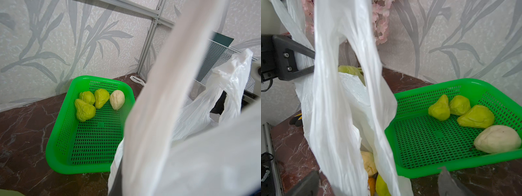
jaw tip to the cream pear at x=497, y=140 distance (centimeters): 36.5
